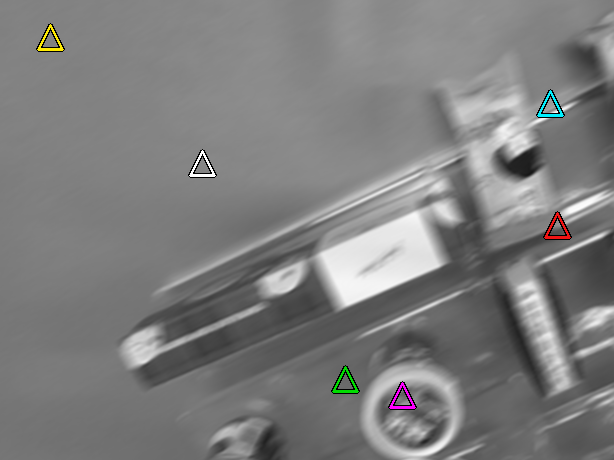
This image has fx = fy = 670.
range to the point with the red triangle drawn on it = 45.6 cm
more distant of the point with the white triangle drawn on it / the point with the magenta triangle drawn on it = The point with the white triangle drawn on it
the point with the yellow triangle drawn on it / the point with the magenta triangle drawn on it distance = 38.3 cm
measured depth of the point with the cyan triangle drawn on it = 49.5 cm
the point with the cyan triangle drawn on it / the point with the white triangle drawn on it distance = 27.0 cm
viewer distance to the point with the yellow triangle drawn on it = 54.6 cm
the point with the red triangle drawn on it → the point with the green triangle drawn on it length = 20.1 cm
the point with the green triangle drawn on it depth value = 52.1 cm
